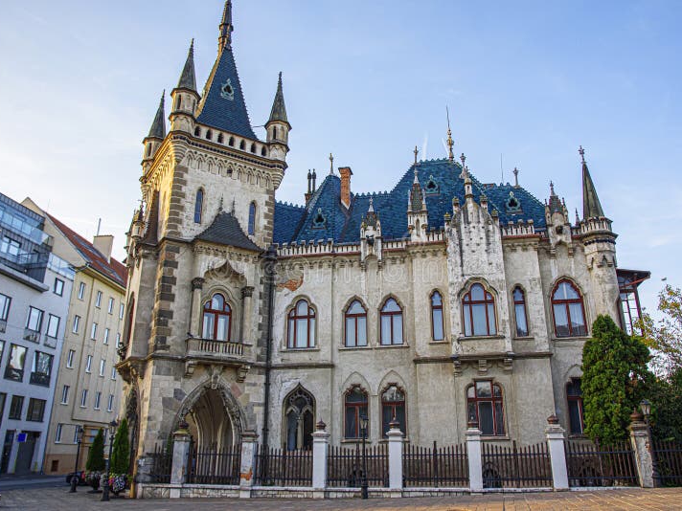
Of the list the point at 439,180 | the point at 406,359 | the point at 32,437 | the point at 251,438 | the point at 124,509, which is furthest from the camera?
the point at 32,437

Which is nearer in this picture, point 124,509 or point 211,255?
point 124,509

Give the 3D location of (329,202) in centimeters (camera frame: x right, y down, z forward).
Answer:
(-62, -278, 2974)

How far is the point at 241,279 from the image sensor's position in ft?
82.2

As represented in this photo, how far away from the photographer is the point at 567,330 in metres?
23.2

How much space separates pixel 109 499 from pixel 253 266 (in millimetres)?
10590

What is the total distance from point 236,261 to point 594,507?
17.1 m

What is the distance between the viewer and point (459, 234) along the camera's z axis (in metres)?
24.7

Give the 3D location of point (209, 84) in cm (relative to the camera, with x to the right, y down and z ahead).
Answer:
(-668, -868, 2898)

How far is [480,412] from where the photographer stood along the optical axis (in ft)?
73.7

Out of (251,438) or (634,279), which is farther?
(634,279)

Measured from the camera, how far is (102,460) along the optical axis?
2541 centimetres

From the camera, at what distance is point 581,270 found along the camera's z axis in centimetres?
2370

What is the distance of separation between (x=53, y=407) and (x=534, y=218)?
1334 inches

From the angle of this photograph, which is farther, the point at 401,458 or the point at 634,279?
the point at 634,279

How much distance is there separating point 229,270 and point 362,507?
42.1 feet

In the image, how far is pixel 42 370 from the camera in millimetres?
38831

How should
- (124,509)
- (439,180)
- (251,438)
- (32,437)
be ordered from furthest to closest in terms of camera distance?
(32,437), (439,180), (251,438), (124,509)

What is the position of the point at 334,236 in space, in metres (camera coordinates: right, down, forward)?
(-0.30, -0.92, 27.95)

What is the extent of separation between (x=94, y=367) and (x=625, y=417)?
124ft

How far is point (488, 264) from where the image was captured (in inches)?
942

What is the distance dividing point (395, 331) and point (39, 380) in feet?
88.1

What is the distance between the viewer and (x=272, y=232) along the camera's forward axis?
26.9m
